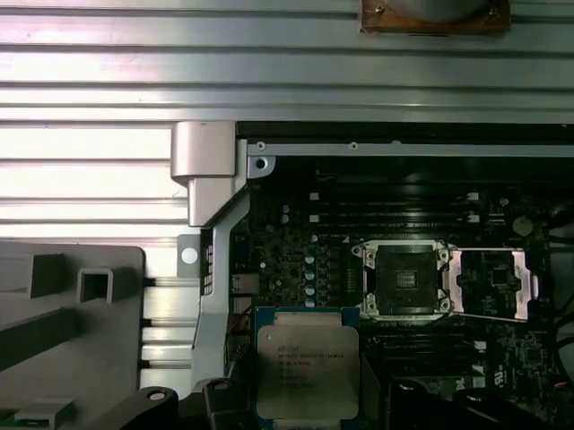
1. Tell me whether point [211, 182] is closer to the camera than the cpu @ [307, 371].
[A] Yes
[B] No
[B] No
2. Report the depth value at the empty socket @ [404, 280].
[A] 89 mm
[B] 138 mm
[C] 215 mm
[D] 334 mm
[D] 334 mm
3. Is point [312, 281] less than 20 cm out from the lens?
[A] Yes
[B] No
[B] No
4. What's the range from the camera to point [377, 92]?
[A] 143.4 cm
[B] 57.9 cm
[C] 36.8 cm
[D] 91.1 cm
[C] 36.8 cm
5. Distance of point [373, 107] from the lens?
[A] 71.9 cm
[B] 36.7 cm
[B] 36.7 cm
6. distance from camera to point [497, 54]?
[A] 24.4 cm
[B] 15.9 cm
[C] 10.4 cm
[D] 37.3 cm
[D] 37.3 cm
